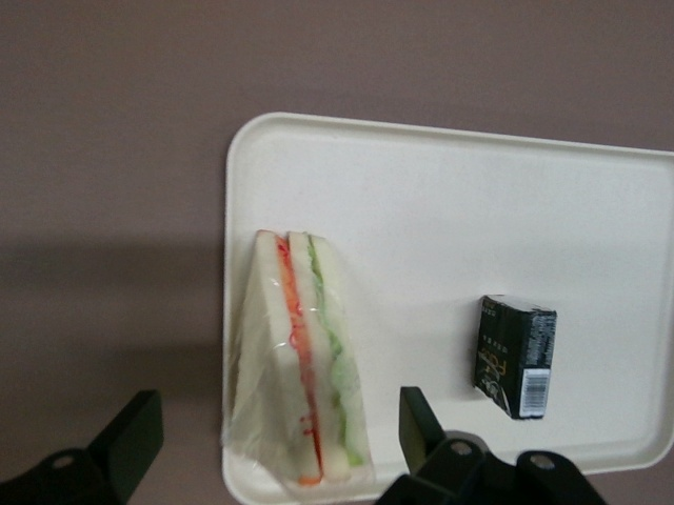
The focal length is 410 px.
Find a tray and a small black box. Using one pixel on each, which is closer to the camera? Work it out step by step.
Tray: pixel (438, 220), depth ≈ 29.6 cm
Small black box: pixel (516, 339), depth ≈ 26.0 cm
Compare the depths: 26.0 < 29.6
Answer: small black box
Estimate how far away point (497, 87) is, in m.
0.297
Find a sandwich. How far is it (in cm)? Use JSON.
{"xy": [298, 416], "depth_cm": 19.1}
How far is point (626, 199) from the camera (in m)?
0.327
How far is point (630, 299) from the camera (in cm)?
33.7
